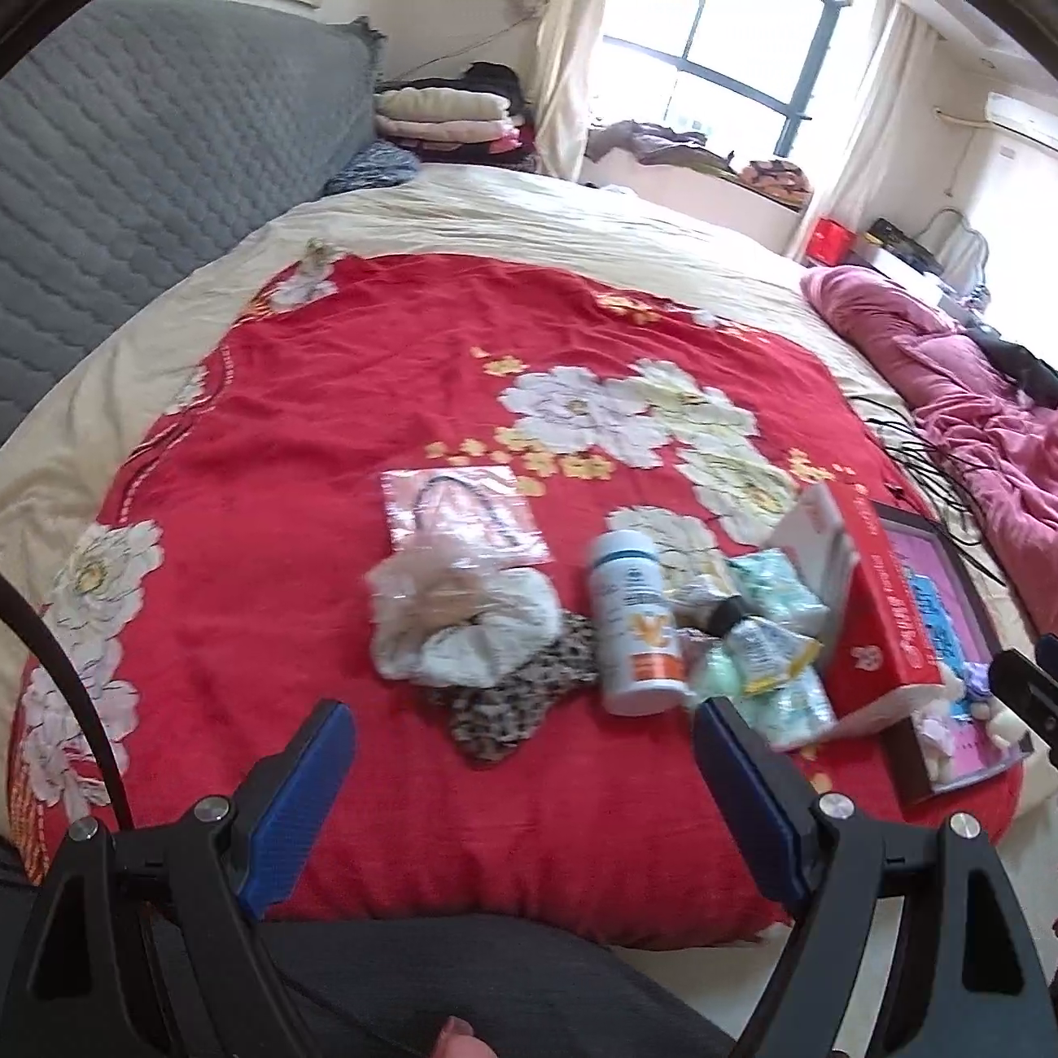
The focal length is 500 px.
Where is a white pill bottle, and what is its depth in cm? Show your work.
Pixel: (635, 627)
Edge pixels: (593, 627), (674, 615)
Size in the image = √((674 - 593)² + (627 - 615)²) = 82 px
Real size ≈ 4.8 cm
Depth = focal length · real size / size in the image = 500 · 4.8 / 82 = 29.3 cm
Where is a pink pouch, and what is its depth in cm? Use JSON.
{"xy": [464, 518], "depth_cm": 32.1}
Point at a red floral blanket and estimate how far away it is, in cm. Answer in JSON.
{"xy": [370, 391], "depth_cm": 41.2}
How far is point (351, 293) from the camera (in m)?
0.521
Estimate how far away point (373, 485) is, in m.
0.347
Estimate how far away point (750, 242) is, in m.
1.415
